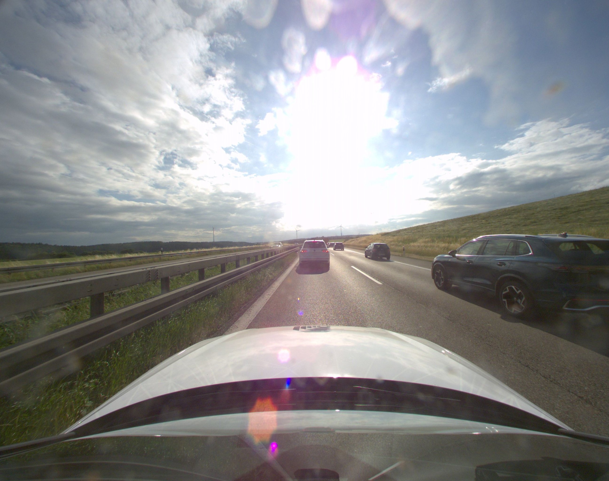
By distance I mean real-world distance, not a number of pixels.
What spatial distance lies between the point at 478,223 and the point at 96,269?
69275 millimetres

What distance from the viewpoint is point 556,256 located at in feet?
12.7

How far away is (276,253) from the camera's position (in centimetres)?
1617

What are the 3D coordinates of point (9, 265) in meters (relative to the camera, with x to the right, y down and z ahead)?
(-16.59, 1.43, 12.61)

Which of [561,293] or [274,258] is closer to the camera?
[561,293]

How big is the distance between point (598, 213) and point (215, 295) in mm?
50584

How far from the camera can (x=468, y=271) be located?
229 inches

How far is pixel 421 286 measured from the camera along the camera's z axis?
7.61 meters

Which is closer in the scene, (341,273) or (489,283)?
(489,283)

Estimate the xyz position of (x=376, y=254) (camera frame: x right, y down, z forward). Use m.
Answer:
(5.62, 1.22, 18.95)

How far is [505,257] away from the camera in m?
4.87

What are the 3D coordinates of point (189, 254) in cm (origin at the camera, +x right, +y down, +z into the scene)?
(-1564, 200, 2999)

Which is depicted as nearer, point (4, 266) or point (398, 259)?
point (4, 266)

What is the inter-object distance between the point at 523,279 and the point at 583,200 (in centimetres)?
7218

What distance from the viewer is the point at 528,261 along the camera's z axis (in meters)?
4.28

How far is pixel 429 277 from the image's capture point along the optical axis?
953cm

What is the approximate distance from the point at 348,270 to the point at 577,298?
8.71m

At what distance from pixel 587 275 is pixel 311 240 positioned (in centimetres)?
1246

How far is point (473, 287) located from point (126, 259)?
24551mm

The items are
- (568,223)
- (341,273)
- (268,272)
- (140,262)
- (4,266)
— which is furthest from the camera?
(568,223)

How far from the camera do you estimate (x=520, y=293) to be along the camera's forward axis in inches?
171

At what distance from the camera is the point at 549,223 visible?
34346 mm

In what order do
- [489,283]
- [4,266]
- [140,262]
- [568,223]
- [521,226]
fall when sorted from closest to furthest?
[489,283], [4,266], [140,262], [568,223], [521,226]
